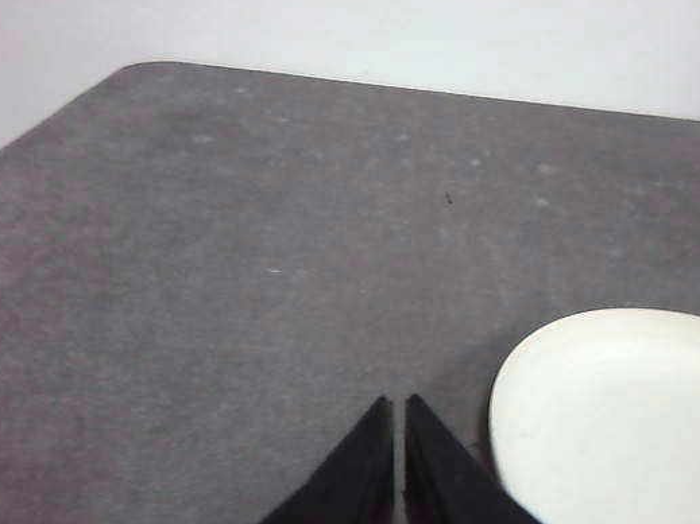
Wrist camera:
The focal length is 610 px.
What offset, measured in the gripper's frame, separates the fingertips from the white plate at column 660, row 449? A rough figure will do.
=> right 121 mm, down 110 mm, forward 135 mm
